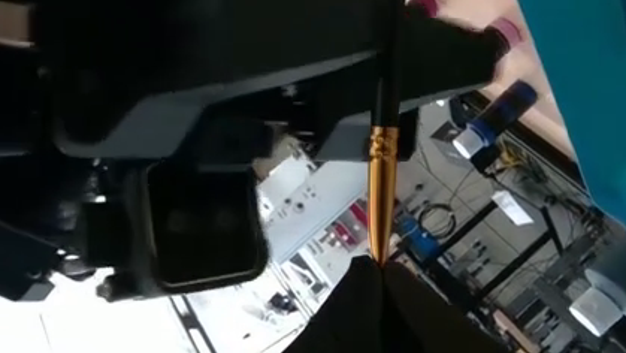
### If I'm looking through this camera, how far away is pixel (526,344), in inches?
110.9 in

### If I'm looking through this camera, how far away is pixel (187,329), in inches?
149.6 in

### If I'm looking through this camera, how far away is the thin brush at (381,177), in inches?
4.0 in

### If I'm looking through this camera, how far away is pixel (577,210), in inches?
117.7 in

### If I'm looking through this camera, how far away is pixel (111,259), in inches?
6.6 in

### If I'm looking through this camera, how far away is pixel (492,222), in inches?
151.0 in

